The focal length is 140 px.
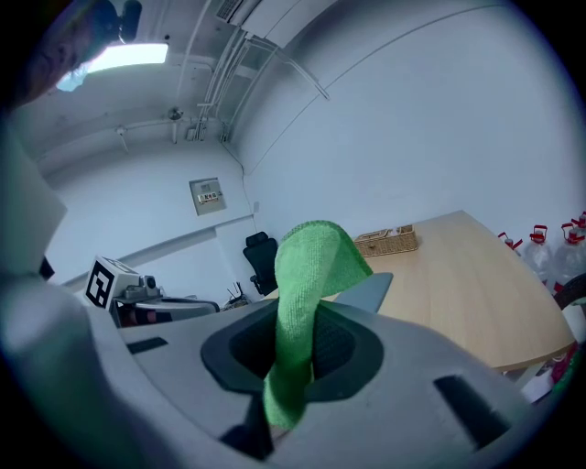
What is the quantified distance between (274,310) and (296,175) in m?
1.635

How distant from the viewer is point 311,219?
5.222 feet

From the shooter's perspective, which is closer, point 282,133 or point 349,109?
point 349,109

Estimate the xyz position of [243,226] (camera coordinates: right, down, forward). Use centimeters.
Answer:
(-89.0, -6.0, 224.4)

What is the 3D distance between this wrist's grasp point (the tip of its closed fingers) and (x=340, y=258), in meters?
0.053

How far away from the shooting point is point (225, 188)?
2166 mm

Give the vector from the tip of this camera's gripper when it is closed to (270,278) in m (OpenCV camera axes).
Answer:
(-0.365, 0.655, 1.851)

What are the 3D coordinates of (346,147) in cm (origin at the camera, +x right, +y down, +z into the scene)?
(44.6, -72.2, 106.5)

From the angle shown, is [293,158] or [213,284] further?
[213,284]

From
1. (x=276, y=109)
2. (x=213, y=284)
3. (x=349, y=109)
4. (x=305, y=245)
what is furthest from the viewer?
(x=213, y=284)

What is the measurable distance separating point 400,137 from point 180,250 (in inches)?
105.52

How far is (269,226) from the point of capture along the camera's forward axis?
7.348ft

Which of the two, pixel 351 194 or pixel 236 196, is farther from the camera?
pixel 236 196

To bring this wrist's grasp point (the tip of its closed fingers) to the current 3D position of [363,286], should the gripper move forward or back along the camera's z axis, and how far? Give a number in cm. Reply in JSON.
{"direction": "forward", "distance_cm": 33.3}

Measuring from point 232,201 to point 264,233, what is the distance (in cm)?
78.6

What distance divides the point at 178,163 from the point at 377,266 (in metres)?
2.806

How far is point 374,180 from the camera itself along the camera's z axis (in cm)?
99.8

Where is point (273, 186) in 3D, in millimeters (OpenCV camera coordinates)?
(-320, -627, 1903)

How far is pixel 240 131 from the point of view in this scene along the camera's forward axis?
2076mm

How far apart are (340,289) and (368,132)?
4.145 ft

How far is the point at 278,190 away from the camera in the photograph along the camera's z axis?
184.4cm

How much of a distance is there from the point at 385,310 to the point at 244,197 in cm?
249.6

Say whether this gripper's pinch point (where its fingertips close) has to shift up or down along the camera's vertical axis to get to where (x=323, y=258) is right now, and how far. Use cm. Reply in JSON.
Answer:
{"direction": "up", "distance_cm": 3.2}

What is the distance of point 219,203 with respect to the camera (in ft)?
6.709

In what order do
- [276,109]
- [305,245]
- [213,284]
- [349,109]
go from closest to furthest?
[305,245], [349,109], [276,109], [213,284]

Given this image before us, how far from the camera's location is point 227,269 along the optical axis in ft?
6.362

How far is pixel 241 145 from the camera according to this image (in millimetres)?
2181
